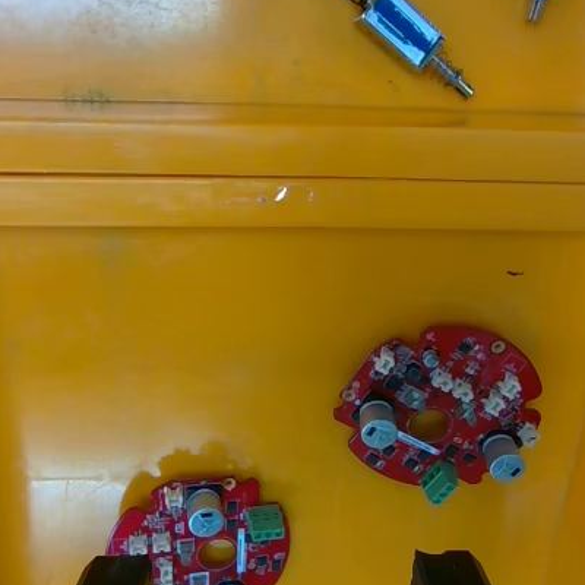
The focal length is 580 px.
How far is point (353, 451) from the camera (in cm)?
27.7
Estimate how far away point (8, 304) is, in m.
0.247
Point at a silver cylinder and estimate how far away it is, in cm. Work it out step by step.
Position in the image: (205, 514)
Endpoints: (206, 489), (206, 536)
Span in the image = 536 - 489 = 47 px
Real span ≈ 2.1 cm
Depth = focal length × real span / span in the image = 580 × 2.1 / 47 = 25.9 cm
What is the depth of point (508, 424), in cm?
26.8
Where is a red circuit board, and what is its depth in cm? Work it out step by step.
Position in the image: (483, 361)
Endpoints: (338, 407), (526, 403)
Span in the image = √((526 - 338)² + (407 - 403)²) = 188 px
Real span ≈ 8.6 cm
Depth = focal length × real span / span in the image = 580 × 8.6 / 188 = 26.5 cm
